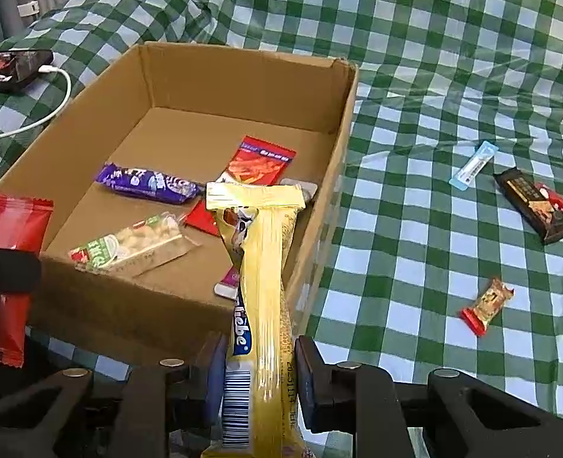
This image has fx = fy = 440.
What's the camera depth reading for the spot at pixel x=429, y=101, in cm? A rough figure will do.
=> About 64cm
In this picture, how far from the camera is the spot at pixel x=246, y=3, in cm? A rough figure will do.
=> About 71cm
From where this photo was taken, how far away is the spot at pixel x=81, y=387, in cm? A rough figure will do.
=> About 8cm
How far is the spot at pixel x=202, y=95 from where the picture was taken, in cm? A rough figure will do.
=> About 56cm
Which sits further from the lens, the spot at pixel x=174, y=250 or the spot at pixel x=323, y=402?
=> The spot at pixel x=174, y=250
Calculate the distance from the spot at pixel x=246, y=3 to the spot at pixel x=323, y=402. (Unit: cm) A rough figure will do.
=> About 76cm
Say the depth of the spot at pixel x=218, y=269. (Unit: cm) A rough figure will do.
=> About 41cm
